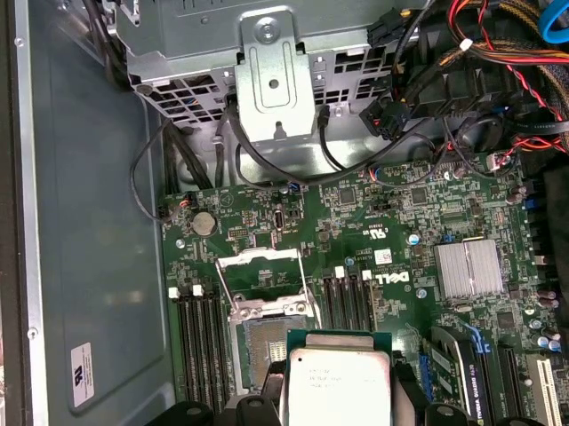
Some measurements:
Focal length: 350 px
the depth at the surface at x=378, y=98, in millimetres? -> 279mm
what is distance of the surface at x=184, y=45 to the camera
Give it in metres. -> 0.230m
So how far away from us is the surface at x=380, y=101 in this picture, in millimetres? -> 284mm
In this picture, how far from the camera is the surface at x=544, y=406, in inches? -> 10.2in
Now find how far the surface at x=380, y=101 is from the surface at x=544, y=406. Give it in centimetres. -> 26.2cm
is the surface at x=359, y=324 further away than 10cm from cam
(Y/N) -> Y
